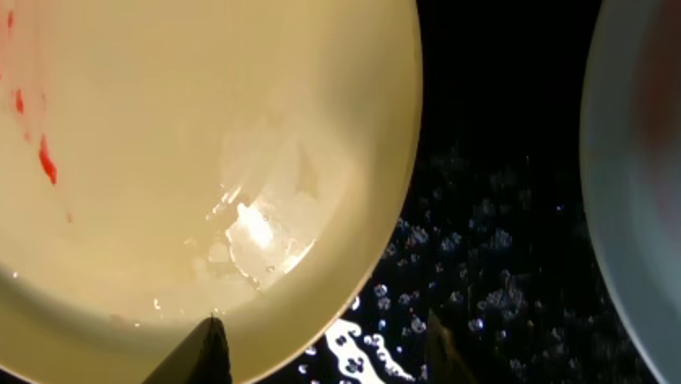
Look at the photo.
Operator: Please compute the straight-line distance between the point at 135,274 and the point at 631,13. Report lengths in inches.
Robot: 6 inches
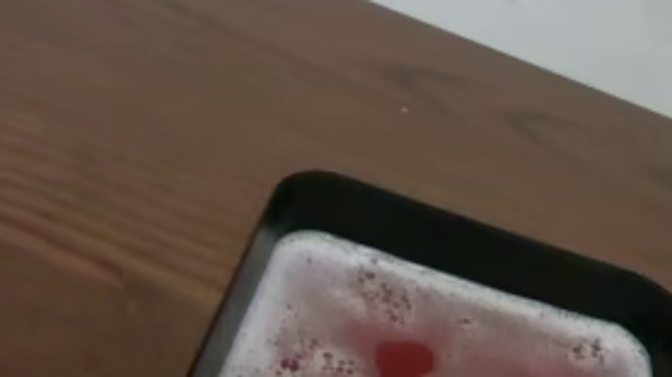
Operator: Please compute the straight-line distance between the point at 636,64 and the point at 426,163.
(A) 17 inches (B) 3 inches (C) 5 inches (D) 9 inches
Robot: (D) 9 inches
